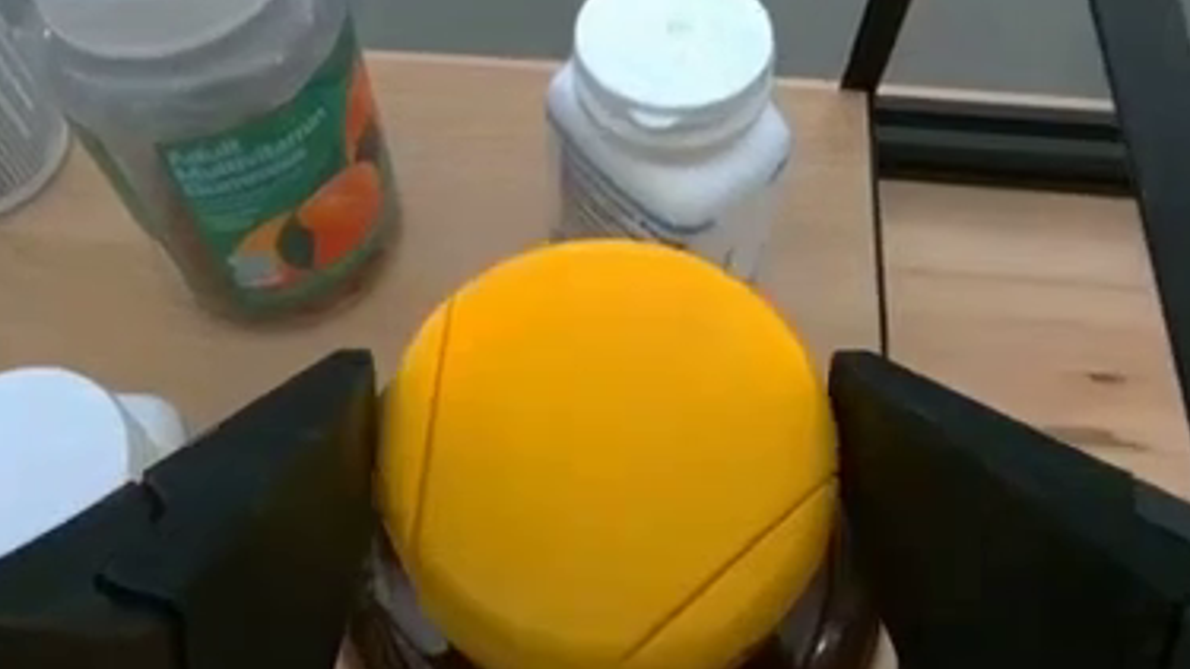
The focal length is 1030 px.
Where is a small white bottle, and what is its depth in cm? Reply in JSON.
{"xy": [667, 125], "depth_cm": 19.5}
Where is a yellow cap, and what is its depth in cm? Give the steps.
Position in the image: (604, 477)
Opposite edges: (379, 475), (833, 475)
Apparent size = 833 - 379 = 454 px
True size: about 4.3 cm
Depth = focal length * true size / apparent size = 1030 * 4.3 / 454 = 9.8 cm
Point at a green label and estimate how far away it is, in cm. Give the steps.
Position in the image: (280, 179)
Opposite edges: (207, 243), (379, 129)
Apparent size = sqrt((379 - 207)^2 + (243 - 129)^2) = 206 px
True size: about 4.6 cm
Depth = focal length * true size / apparent size = 1030 * 4.6 / 206 = 23.0 cm
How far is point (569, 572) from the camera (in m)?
0.090
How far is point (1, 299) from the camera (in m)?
0.278
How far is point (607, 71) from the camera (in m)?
0.197
